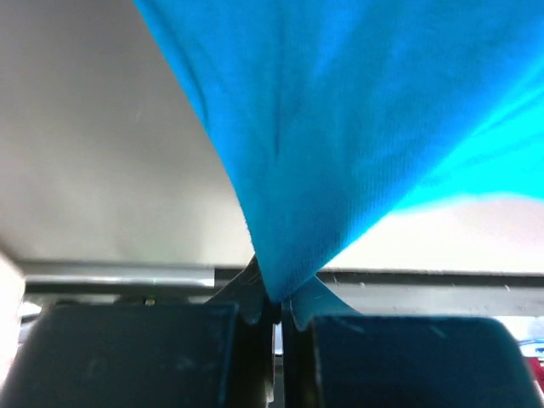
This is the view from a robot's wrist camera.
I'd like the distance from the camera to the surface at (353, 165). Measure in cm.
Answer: 11.3 cm
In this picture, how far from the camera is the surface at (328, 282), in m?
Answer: 0.289 m
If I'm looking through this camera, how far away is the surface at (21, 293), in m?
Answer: 0.221 m
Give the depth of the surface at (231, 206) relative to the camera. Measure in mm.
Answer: 165 mm
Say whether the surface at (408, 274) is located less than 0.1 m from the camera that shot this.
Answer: no
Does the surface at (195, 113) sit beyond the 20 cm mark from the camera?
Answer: no
